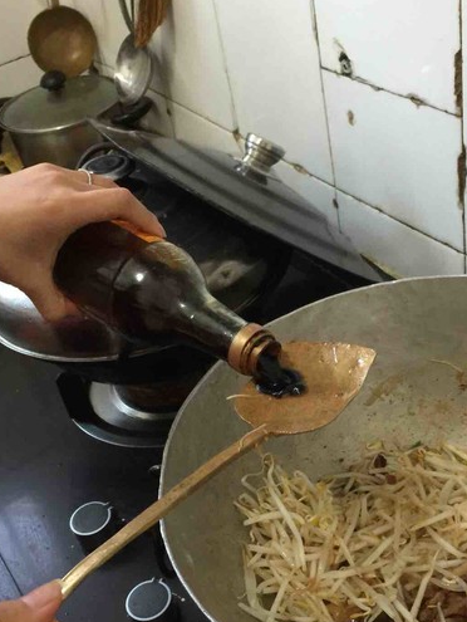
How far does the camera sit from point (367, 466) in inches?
33.2

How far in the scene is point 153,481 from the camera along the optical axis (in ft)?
3.18

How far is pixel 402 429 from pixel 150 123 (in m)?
0.84

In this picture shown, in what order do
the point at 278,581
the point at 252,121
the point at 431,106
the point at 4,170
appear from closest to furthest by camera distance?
the point at 278,581
the point at 431,106
the point at 252,121
the point at 4,170

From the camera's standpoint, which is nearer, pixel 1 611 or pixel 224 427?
pixel 1 611

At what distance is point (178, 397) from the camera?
1.03m

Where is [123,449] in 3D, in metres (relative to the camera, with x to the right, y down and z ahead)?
(-0.14, 0.17, 1.02)

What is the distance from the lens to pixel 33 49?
1599 mm

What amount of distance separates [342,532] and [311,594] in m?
0.08

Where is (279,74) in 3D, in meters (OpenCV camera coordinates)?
(0.06, -0.31, 1.08)

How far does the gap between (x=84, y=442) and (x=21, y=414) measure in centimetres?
12

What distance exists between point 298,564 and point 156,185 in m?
0.47

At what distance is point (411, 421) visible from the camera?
88cm

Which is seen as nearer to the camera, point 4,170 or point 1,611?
point 1,611

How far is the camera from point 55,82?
1378 millimetres

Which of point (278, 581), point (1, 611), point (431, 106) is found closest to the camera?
point (1, 611)

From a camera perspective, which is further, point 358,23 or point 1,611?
point 358,23

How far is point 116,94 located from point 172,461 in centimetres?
83

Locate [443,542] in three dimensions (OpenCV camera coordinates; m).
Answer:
(0.20, 0.22, 0.76)

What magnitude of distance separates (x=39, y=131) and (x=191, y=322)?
74 cm

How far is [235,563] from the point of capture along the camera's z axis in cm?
74

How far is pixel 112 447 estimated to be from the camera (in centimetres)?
102

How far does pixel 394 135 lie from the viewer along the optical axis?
0.93 metres
